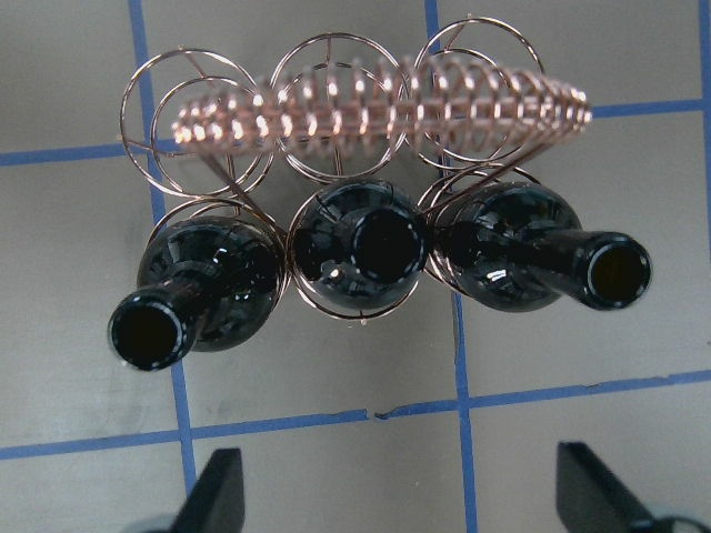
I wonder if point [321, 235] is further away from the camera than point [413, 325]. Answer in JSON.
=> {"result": false}
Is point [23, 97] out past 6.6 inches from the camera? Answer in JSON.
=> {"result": true}
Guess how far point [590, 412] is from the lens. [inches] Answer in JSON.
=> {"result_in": 18.0}
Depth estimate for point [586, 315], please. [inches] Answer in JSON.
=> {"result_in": 17.7}
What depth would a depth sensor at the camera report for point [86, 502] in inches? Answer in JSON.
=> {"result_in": 17.0}
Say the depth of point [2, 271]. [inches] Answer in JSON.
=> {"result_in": 16.3}
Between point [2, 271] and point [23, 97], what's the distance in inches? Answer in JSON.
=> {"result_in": 5.5}
